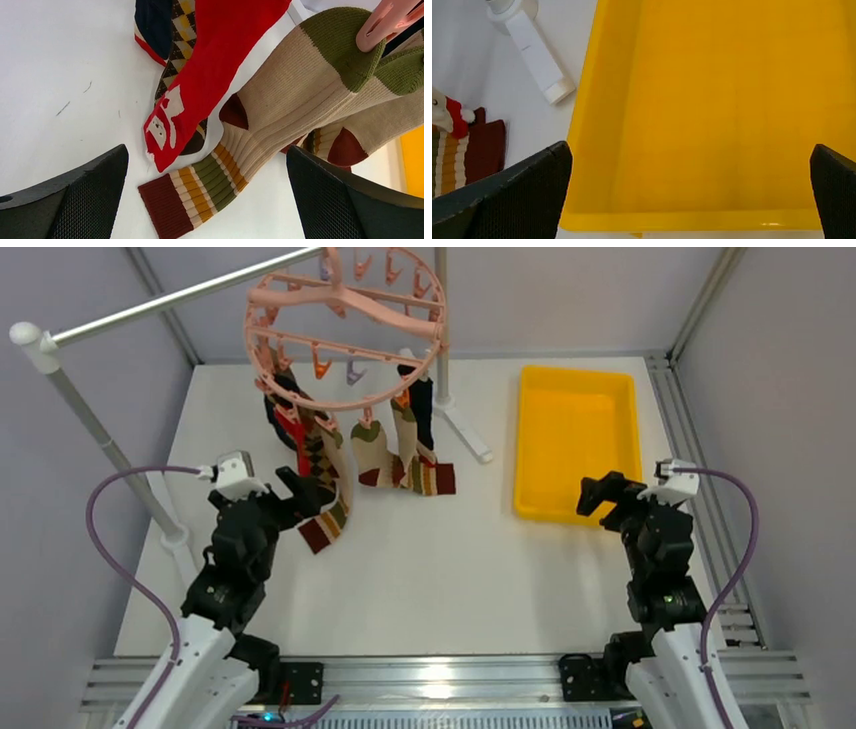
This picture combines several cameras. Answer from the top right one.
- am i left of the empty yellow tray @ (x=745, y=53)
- Yes
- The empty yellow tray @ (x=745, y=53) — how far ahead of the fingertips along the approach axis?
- 191 mm
